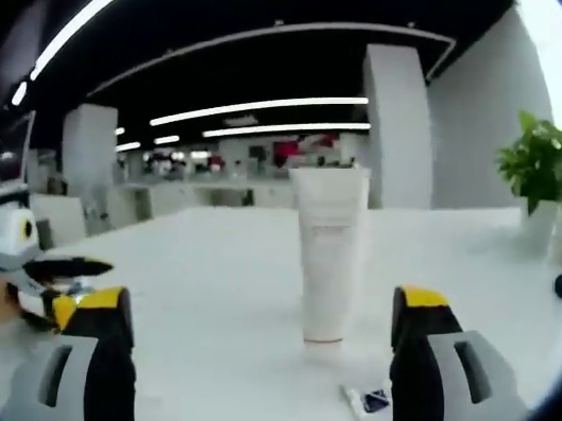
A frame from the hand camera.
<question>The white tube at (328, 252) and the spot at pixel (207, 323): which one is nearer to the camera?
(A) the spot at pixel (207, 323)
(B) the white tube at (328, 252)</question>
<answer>B</answer>
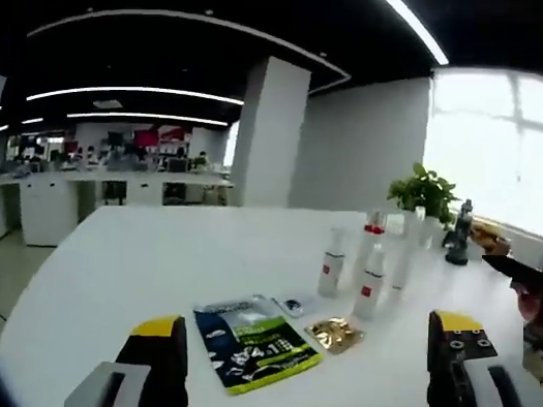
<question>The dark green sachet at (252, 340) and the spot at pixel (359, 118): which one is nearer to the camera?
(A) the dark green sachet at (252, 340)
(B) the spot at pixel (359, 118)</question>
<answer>A</answer>
